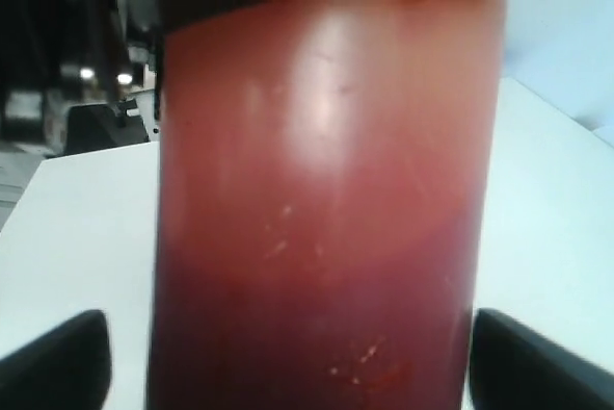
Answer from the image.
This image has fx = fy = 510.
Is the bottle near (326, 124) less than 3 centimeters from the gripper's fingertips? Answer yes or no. No
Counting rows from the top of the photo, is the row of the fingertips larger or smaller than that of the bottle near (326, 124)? Larger
